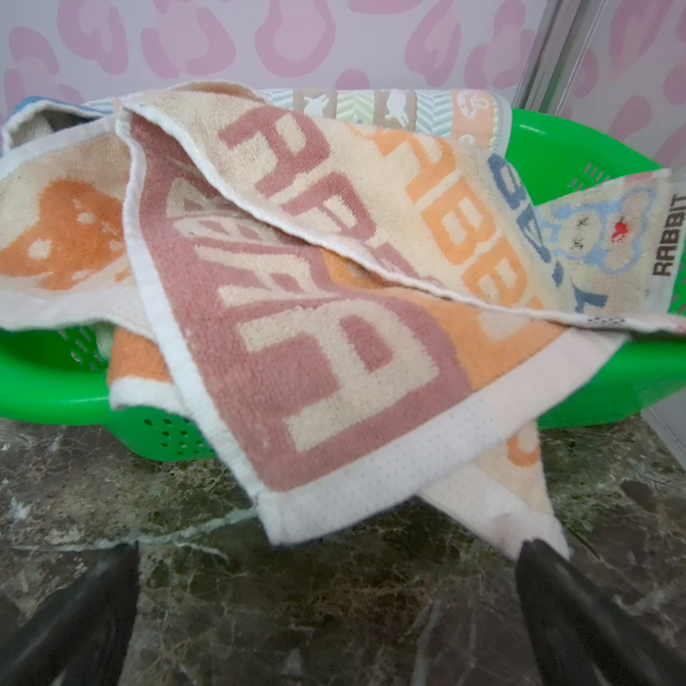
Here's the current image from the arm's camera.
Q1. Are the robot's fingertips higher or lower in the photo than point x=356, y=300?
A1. lower

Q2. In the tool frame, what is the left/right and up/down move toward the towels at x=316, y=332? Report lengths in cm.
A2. 0.1 left and 4.4 up

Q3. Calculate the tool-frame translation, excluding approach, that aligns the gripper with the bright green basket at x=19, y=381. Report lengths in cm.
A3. 8.6 left and 2.9 up

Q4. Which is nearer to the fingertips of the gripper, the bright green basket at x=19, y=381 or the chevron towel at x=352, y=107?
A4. bright green basket

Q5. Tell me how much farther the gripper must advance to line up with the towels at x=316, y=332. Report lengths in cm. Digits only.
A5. 3.0

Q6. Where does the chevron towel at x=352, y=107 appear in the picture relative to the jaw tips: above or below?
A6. above

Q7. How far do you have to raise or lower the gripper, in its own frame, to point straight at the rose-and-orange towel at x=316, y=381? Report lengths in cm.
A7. 3.6 up

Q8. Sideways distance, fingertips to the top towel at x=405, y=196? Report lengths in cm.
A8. 4.3 right

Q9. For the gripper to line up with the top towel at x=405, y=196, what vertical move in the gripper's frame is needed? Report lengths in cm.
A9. 6.1 up

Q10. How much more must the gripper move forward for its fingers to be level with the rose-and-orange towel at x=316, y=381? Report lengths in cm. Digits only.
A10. 2.0

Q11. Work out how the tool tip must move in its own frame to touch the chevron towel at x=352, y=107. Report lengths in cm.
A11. 2.4 right, 10.5 up and 27.8 forward

